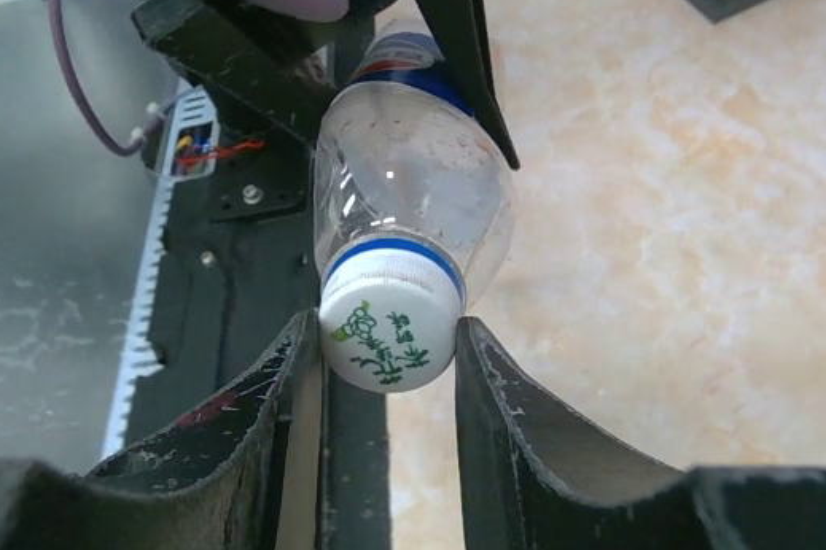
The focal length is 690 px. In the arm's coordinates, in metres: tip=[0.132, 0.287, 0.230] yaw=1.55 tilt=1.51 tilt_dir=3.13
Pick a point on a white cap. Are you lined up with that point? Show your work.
White cap: pixel (393, 305)
Spot straight below the gripper: (392, 334)
Error right in the image ≈ 0.003 m
Error up in the image ≈ -0.001 m
Image right, in the arm's axes = (cos(yaw), sin(yaw)) = (cos(1.55), sin(1.55)) = (0.021, 1.000)
Image up, in the arm's axes = (-sin(yaw), cos(yaw)) = (-1.000, 0.021)
Move = error right × image right + error up × image up = 0.003 × (0.021, 1.000) + (-0.001) × (-1.000, 0.021) = (0.001, 0.003) m
New position = tip + move = (0.132, 0.287) + (0.001, 0.003) = (0.133, 0.290) m
Distance to move = √(0.001² + 0.003²) = 0.003 m
Lined up (within 0.02 m)? 0.003 < 0.02, so yes
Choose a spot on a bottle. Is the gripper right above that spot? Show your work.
Bottle: pixel (413, 210)
Spot straight below the gripper: (392, 334)
Error right in the image ≈ 0.004 m
Error up in the image ≈ 0.038 m
Image right, in the arm's axes = (cos(yaw), sin(yaw)) = (cos(1.55), sin(1.55)) = (0.021, 1.000)
Image up, in the arm's axes = (-sin(yaw), cos(yaw)) = (-1.000, 0.021)
Move = error right × image right + error up × image up = 0.004 × (0.021, 1.000) + 0.038 × (-1.000, 0.021) = (-0.038, 0.005) m
New position = tip + move = (0.132, 0.287) + (-0.038, 0.005) = (0.094, 0.292) m
Distance to move = √((-0.038)² + 0.005²) = 0.038 m
Lined up (within 0.02 m)? 0.038 ≥ 0.02, so no
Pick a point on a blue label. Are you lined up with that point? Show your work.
Blue label: pixel (403, 61)
Spot straight below the gripper: (392, 334)
Error right in the image ≈ -0.001 m
Error up in the image ≈ 0.120 m
Image right, in the arm's axes = (cos(yaw), sin(yaw)) = (cos(1.55), sin(1.55)) = (0.021, 1.000)
Image up, in the arm's axes = (-sin(yaw), cos(yaw)) = (-1.000, 0.021)
Move = error right × image right + error up × image up = -0.001 × (0.021, 1.000) + 0.120 × (-1.000, 0.021) = (-0.120, 0.002) m
New position = tip + move = (0.132, 0.287) + (-0.120, 0.002) = (0.012, 0.289) m
Distance to move = √((-0.120)² + 0.002²) = 0.120 m
Lined up (within 0.02 m)? 0.120 ≥ 0.02, so no
